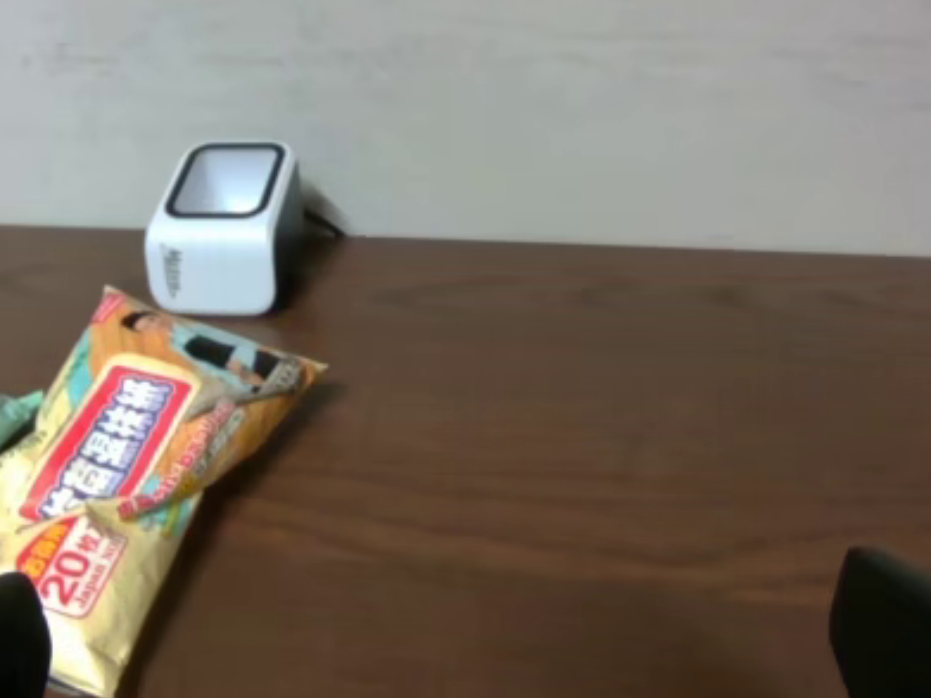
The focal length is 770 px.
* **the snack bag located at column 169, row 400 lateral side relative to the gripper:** left
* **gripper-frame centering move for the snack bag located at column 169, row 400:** left 4.5 in, down 3.5 in
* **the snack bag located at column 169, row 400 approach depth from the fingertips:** 9.1 in
